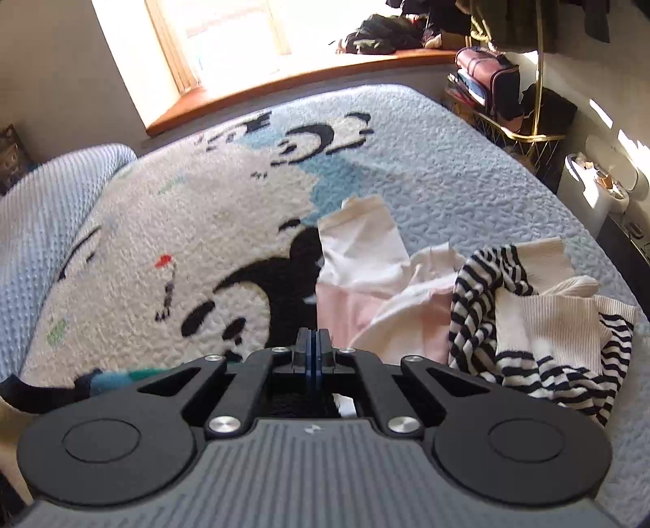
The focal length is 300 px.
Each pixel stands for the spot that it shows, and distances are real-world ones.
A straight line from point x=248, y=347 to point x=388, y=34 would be sixty-two inches long.
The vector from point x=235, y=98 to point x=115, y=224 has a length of thirty-five inches.
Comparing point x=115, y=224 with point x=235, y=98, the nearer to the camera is point x=115, y=224.
